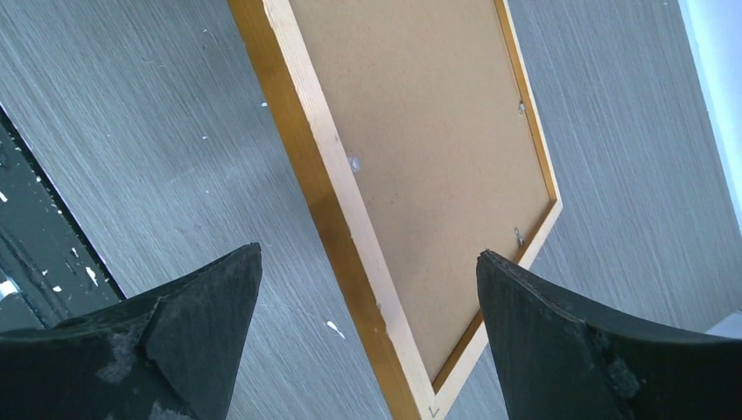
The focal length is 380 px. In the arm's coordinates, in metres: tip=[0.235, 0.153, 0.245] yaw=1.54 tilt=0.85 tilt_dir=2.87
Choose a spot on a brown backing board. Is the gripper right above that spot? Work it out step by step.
Brown backing board: pixel (416, 74)
Spot straight below the gripper: (365, 254)
Gap right in the image ≈ 0.043 m
Gap up in the image ≈ 0.089 m
Image right, in the arm's axes = (cos(yaw), sin(yaw)) = (cos(1.54), sin(1.54)) = (0.031, 1.000)
Image up, in the arm's axes = (-sin(yaw), cos(yaw)) = (-1.000, 0.031)
Move = gap right * image right + gap up * image up = 0.043 * (0.031, 1.000) + 0.089 * (-1.000, 0.031) = (-0.088, 0.046) m
Target = tip + move = (0.235, 0.153) + (-0.088, 0.046) = (0.147, 0.199) m
Length of the move = sqrt((-0.088)^2 + 0.046^2) = 0.099 m
Lined up (within 0.02 m)? 0.099 >= 0.02, so no
